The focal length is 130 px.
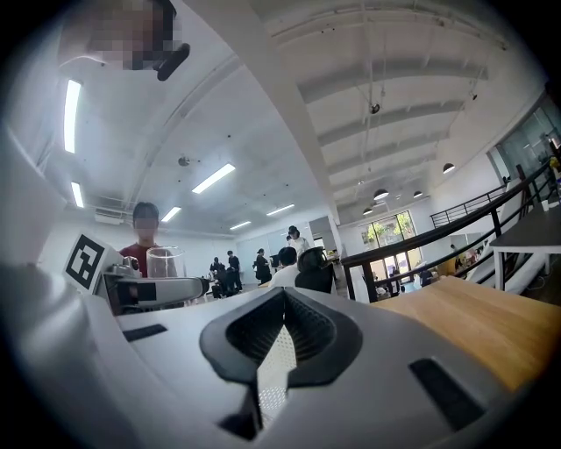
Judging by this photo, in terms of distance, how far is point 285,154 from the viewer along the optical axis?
131.05 inches

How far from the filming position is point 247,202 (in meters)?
5.350

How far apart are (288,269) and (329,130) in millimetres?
3347

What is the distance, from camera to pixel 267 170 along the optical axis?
3.804 metres

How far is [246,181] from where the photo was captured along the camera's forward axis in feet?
13.337

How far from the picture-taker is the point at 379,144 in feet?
10.838

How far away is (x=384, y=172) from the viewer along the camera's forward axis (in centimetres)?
439.5

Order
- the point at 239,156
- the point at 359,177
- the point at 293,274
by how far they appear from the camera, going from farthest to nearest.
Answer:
the point at 359,177, the point at 239,156, the point at 293,274

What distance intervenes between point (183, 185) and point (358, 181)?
20.639 feet

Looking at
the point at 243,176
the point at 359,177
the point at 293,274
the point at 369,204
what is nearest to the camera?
the point at 293,274

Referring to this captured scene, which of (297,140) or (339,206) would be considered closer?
(297,140)

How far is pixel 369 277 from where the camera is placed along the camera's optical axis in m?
0.820

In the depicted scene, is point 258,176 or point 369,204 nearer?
point 258,176

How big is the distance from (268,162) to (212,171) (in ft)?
5.151

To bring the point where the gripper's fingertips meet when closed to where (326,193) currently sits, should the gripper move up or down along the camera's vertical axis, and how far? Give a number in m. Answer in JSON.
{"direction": "up", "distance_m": 0.654}

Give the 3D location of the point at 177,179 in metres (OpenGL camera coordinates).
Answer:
(-2.967, 1.220, -3.071)

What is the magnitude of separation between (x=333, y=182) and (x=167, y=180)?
5.658m

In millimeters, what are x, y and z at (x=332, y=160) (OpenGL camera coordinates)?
(1607, 1986, -3901)

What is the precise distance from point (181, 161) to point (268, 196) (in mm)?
3756

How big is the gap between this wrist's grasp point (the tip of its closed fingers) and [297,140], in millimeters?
1369

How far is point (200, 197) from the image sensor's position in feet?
13.869

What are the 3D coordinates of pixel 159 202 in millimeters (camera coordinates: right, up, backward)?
(-4338, 722, -3674)

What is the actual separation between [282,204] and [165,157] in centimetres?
473.7

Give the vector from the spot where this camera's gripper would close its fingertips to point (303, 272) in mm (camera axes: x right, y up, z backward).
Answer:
(170, -334, -881)

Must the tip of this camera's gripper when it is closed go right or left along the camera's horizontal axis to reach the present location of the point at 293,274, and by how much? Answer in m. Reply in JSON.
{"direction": "right", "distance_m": 0.097}

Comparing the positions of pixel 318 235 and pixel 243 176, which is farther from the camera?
pixel 318 235

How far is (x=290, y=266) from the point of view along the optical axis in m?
1.192
